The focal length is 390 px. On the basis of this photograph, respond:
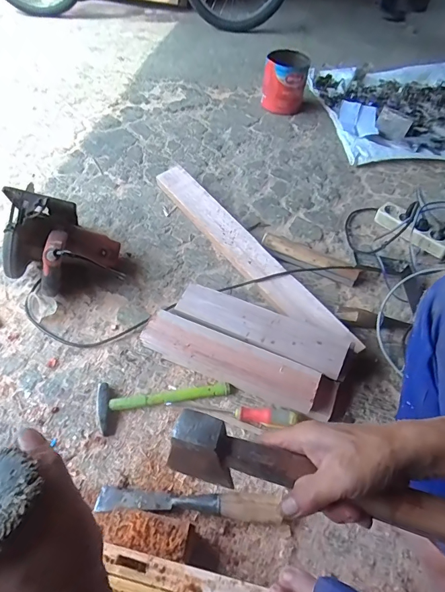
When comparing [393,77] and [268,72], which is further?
[393,77]

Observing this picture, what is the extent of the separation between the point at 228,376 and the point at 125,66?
133.0 cm

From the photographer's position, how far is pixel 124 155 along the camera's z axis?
3.755 ft

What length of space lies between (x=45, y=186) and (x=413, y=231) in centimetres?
96.7

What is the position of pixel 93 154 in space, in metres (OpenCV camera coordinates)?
(-0.379, -0.417, 1.136)

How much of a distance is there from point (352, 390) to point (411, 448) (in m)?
0.431

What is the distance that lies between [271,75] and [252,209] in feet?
1.705

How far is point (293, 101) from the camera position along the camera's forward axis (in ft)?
4.372

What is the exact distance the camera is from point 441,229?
97.3 centimetres

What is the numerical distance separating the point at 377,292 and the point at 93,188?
0.780m

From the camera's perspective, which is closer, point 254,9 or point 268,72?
point 268,72

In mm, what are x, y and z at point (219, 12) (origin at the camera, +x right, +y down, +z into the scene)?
(-13, -1253, 1702)

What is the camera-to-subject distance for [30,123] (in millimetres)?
1223

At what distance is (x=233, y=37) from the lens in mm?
1588

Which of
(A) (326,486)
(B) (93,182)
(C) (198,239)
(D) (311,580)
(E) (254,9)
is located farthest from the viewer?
(E) (254,9)

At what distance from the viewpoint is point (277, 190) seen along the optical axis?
1085mm

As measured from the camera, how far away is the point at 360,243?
0.983m

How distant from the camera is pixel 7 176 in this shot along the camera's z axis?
1.064 m

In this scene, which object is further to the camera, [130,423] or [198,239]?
[198,239]

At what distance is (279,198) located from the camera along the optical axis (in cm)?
107.4

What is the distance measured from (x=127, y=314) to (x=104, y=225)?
0.944ft

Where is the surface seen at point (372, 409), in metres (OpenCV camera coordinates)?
(0.280, 0.213, 0.720)

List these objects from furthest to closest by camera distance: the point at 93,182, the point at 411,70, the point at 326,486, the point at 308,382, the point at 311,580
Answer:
1. the point at 411,70
2. the point at 93,182
3. the point at 308,382
4. the point at 311,580
5. the point at 326,486
